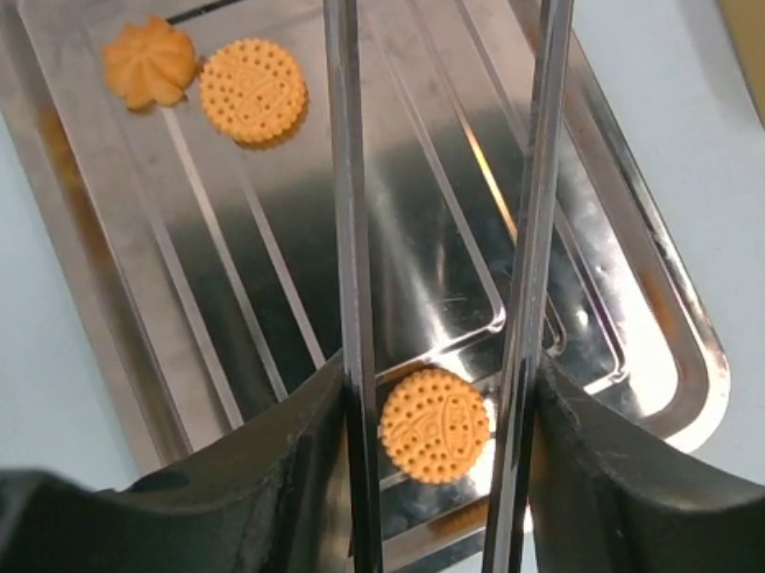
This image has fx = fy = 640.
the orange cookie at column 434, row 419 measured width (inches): 1.9
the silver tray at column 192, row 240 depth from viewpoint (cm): 29.4
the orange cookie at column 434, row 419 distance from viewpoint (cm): 28.0
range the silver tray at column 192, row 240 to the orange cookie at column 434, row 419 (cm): 13.7
